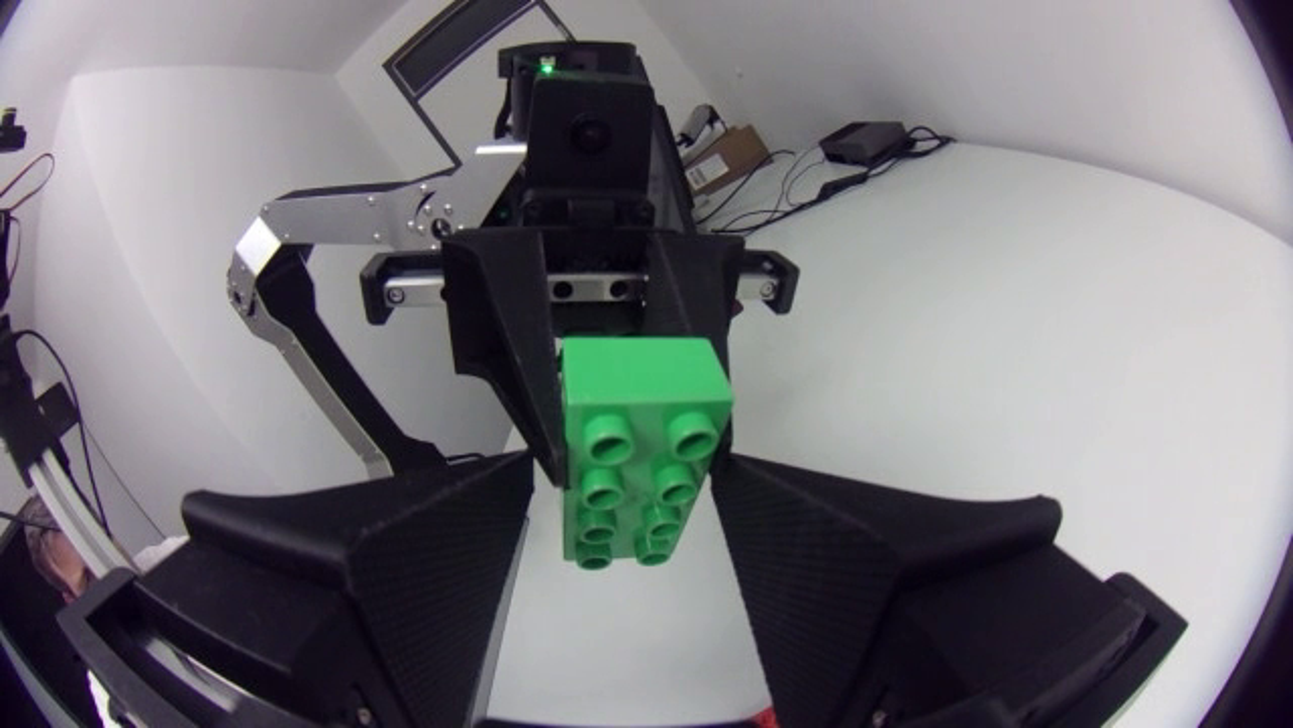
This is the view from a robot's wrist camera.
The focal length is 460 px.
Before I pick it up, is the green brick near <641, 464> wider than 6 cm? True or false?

False.

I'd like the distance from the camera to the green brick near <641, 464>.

About 9.0 cm.

